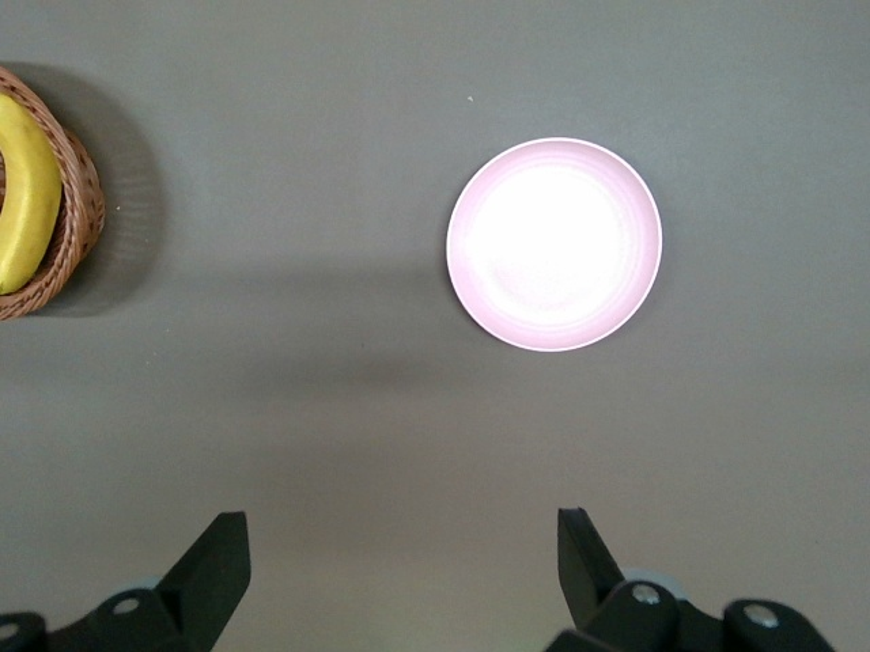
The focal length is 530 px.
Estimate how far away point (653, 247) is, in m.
0.48
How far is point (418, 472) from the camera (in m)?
0.57
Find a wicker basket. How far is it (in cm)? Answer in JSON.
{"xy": [76, 230], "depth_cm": 47.8}
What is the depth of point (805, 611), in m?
0.57
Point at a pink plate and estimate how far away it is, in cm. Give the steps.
Location: (553, 234)
Endpoints: (447, 245), (661, 245)
Apparent size = 661 − 447 = 214 px
Actual size ≈ 19.7 cm
Depth = focal length × actual size / apparent size = 530 × 19.7 / 214 = 48.8 cm
